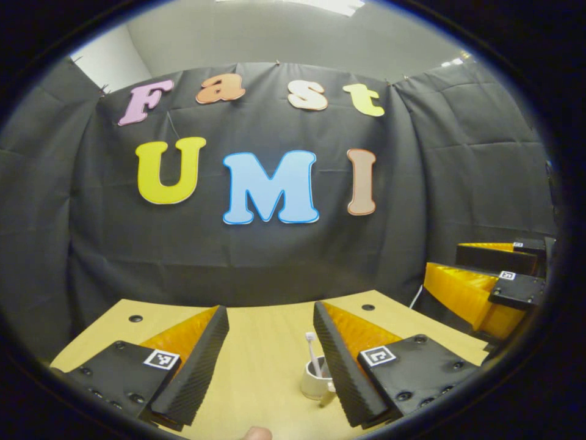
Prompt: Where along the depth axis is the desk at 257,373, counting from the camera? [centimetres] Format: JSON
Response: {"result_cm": 33.4}

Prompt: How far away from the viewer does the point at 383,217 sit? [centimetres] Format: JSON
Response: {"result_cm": 86.5}

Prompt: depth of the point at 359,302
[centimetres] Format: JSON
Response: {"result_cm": 76.1}

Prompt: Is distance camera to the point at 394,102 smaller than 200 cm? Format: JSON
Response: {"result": true}

